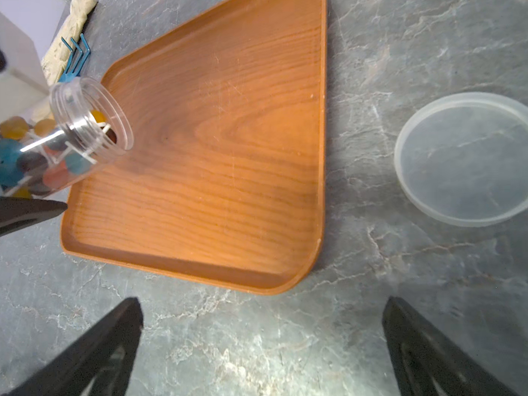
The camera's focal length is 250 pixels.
What's the distance from my viewpoint to the wooden tray at x=229, y=127? Tell me briefly. Answer: 19.9 cm from the camera.
Tell me if the tool tip is pointed at the wooden tray at x=229, y=127 with no more than 2 cm of miss. Answer: No.
